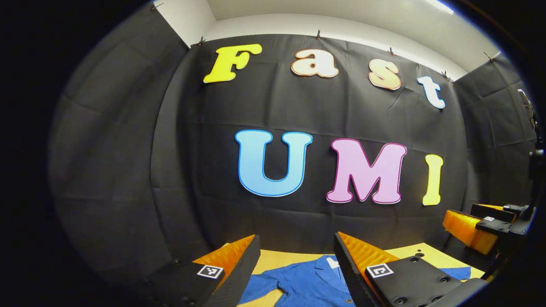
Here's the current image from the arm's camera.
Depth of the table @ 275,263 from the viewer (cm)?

59.4 cm

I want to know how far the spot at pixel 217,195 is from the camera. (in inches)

28.6 in

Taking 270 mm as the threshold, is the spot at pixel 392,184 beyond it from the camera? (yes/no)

yes

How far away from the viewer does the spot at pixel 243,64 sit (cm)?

79.1 cm

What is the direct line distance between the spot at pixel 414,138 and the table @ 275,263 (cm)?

100.1 cm

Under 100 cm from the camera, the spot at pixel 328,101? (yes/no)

yes

